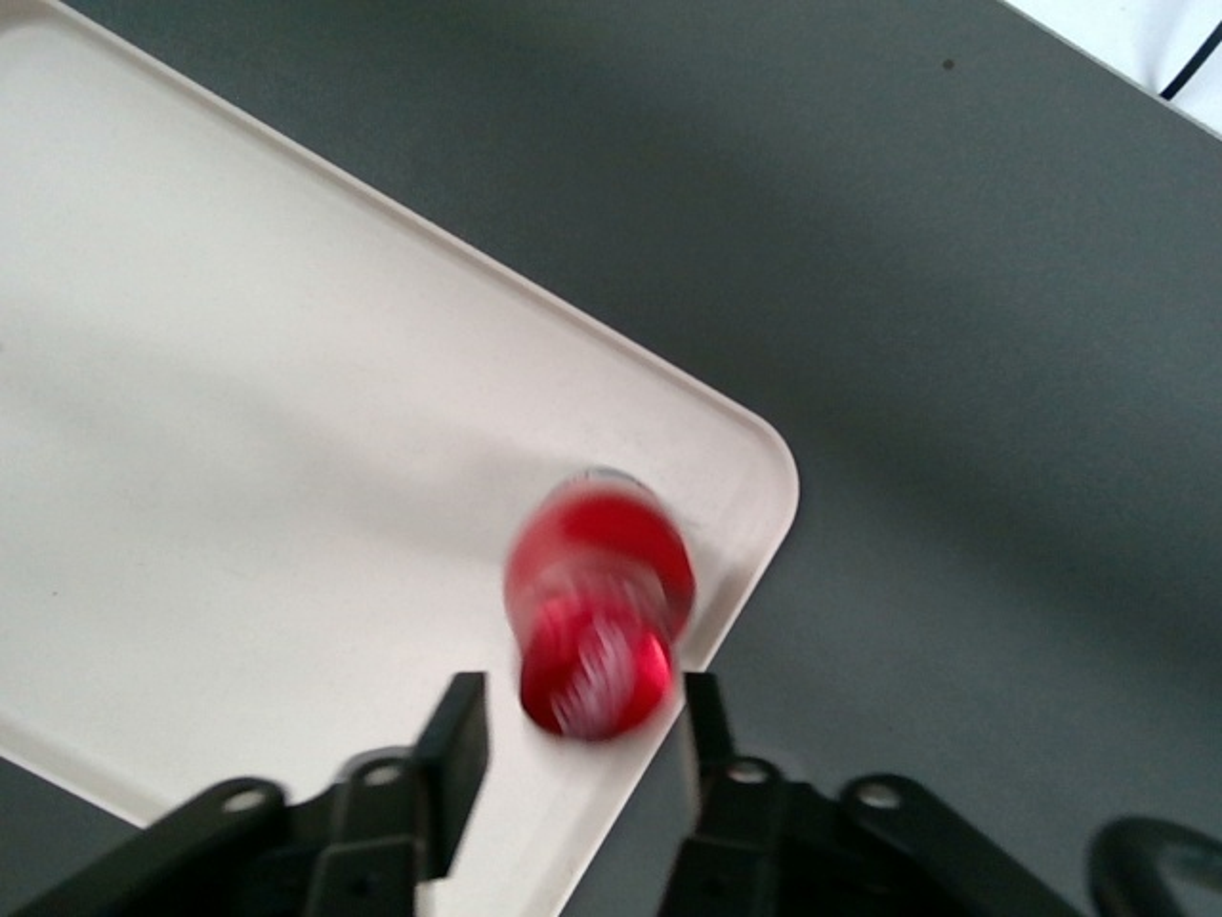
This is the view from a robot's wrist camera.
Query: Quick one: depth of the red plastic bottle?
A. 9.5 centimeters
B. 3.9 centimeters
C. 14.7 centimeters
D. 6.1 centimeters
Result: C
